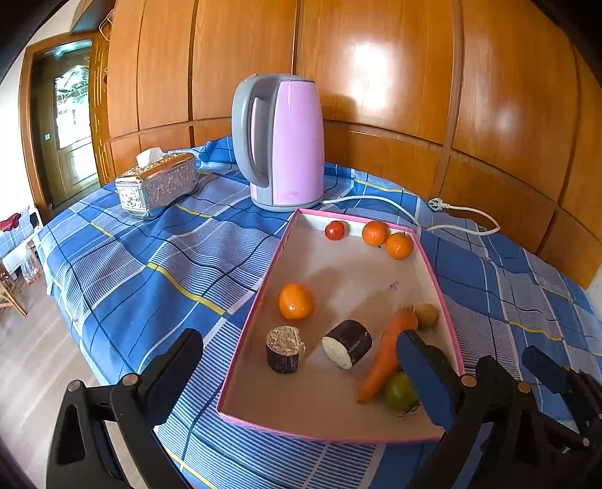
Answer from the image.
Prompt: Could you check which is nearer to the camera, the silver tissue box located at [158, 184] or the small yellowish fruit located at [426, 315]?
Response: The small yellowish fruit is in front.

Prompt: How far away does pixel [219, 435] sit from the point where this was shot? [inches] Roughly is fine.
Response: The camera is 5 in from pixel [219, 435].

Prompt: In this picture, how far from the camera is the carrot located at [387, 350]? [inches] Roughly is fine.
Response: Approximately 7 in.

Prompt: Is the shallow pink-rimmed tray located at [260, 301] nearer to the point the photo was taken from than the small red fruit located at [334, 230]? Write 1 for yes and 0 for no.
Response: 1

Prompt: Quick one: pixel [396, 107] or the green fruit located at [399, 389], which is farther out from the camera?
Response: The farther one is pixel [396, 107].

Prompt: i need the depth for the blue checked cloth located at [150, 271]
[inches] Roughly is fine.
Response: Depth: 10 in.

